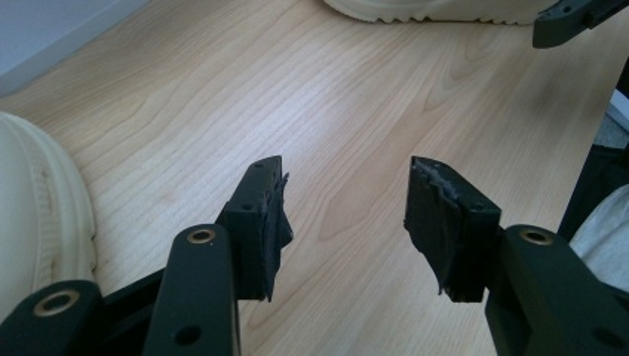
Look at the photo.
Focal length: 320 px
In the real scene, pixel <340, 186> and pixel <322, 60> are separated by ninety-six millimetres, point to point.
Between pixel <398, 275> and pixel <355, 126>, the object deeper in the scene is pixel <355, 126>.
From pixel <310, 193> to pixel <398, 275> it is seventy millimetres.
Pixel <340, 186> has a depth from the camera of one hundred ninety-nine millimetres.
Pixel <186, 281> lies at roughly sixty millimetres from the camera.
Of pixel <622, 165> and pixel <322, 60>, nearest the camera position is pixel <322, 60>.
